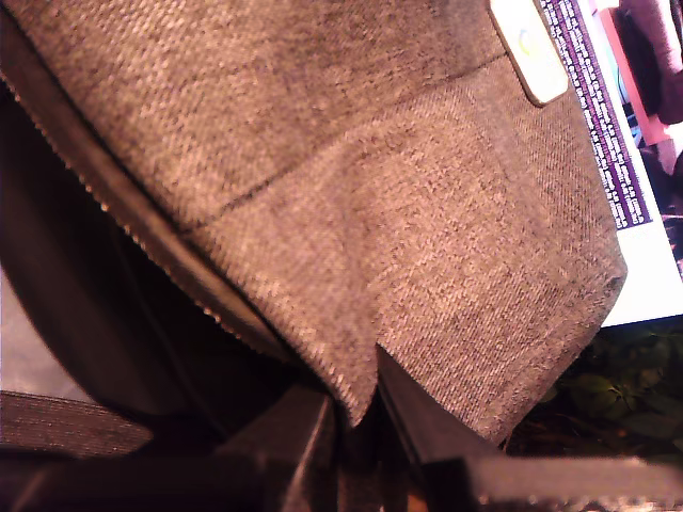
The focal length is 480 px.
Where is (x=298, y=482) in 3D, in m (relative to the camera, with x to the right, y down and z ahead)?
(-0.008, 0.034, 0.073)

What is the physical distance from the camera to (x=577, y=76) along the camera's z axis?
0.475 meters

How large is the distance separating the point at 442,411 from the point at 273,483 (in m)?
0.043

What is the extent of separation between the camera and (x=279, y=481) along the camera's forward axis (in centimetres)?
6.3

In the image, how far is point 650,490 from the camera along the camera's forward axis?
52 millimetres

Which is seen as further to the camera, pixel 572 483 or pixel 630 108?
pixel 630 108

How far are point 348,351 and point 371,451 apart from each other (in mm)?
24

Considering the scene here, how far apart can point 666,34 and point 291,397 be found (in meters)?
0.502

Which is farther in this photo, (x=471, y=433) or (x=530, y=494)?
(x=471, y=433)

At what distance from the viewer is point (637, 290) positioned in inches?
20.35

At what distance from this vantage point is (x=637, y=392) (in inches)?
21.78

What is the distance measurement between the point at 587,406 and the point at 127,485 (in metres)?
0.643

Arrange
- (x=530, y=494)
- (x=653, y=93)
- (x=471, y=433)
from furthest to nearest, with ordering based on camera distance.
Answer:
(x=653, y=93) > (x=471, y=433) > (x=530, y=494)

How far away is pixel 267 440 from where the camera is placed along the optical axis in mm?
82

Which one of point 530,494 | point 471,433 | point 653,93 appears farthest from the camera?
point 653,93

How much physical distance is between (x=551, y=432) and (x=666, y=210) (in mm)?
314

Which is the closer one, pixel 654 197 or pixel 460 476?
pixel 460 476

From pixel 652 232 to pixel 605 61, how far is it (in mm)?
176

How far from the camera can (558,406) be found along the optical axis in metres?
0.630

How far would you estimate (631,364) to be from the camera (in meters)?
0.560

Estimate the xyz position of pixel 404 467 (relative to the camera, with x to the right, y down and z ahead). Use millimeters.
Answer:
(10, 36, 83)

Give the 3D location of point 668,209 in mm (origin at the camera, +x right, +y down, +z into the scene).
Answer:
(316, -48, 479)

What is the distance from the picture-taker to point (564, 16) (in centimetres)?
46.3
